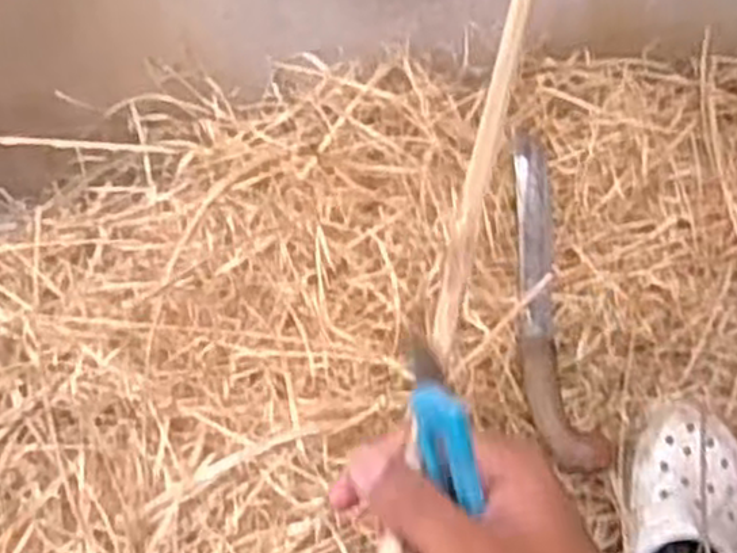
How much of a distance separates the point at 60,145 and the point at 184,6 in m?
0.224

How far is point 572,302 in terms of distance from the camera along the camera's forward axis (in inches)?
36.94

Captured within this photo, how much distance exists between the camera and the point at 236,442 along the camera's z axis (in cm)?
83.8

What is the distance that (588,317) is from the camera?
93.1 cm

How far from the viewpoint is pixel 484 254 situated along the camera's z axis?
94.8 centimetres

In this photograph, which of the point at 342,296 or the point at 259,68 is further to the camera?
the point at 259,68

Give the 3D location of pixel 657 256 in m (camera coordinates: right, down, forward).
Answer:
(0.279, -0.019, 0.974)

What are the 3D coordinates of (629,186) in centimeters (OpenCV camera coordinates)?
(26.3, -9.1, 101.7)

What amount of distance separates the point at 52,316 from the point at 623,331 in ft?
1.790

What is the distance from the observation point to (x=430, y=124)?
104.3 cm

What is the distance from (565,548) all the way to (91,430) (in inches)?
27.15

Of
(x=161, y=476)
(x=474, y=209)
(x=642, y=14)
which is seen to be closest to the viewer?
(x=474, y=209)

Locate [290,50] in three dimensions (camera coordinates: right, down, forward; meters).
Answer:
(-0.083, -0.241, 1.054)

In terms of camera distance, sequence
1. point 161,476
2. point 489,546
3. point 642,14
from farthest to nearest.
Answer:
point 642,14
point 161,476
point 489,546

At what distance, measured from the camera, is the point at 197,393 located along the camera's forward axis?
0.874 m

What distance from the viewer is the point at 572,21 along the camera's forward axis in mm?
1073

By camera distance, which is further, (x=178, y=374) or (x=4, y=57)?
(x=4, y=57)

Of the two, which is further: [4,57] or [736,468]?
[4,57]

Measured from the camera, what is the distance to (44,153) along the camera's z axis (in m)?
1.124

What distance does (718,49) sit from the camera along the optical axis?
3.732 feet

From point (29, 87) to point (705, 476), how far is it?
78.2cm

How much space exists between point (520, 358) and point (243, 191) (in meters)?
0.326

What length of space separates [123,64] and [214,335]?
336 mm
